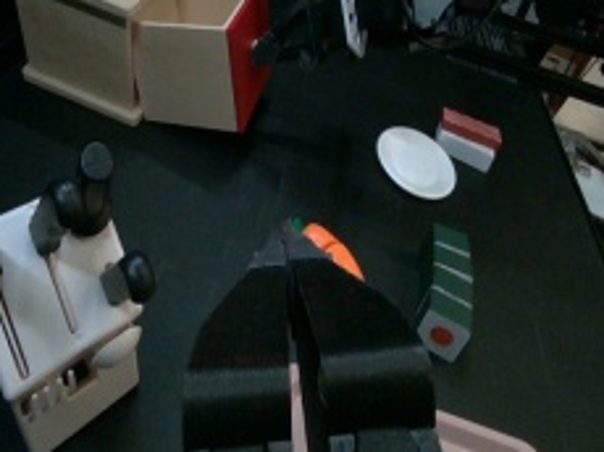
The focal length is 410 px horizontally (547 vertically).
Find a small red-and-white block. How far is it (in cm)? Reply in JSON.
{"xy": [471, 135], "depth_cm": 47.9}
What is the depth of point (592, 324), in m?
0.384
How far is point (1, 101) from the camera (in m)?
0.418
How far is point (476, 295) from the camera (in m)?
0.379
